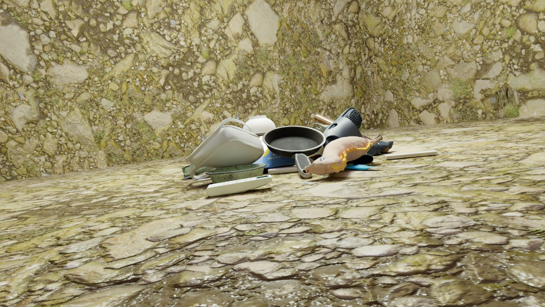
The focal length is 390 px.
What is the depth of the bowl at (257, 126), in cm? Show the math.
Edge pixels: (243, 126), (275, 126)
True size across the line of sight ≈ 11.0 cm
Apparent size = 275 - 243 = 32 px
Distance = focal length · true size / apparent size = 390 · 11.0 / 32 = 134.1 cm
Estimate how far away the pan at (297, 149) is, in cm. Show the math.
Edge pixels: (263, 137), (310, 176)
True size across the line of sight ≈ 17.2 cm
Apparent size = √((310 - 263)² + (176 - 137)²) = 61 px
Distance = focal length · true size / apparent size = 390 · 17.2 / 61 = 110.0 cm
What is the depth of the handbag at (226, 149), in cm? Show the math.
Edge pixels: (248, 126), (194, 180)
True size across the line of sight ≈ 21.2 cm
Apparent size = √((248 - 194)² + (180 - 126)²) = 76 px
Distance = focal length · true size / apparent size = 390 · 21.2 / 76 = 108.8 cm
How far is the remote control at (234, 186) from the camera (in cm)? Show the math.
Edge pixels: (205, 191), (271, 180)
True size across the line of sight ≈ 14.4 cm
Apparent size = √((271 - 205)² + (191 - 180)²) = 67 px
Distance = focal length · true size / apparent size = 390 · 14.4 / 67 = 83.8 cm
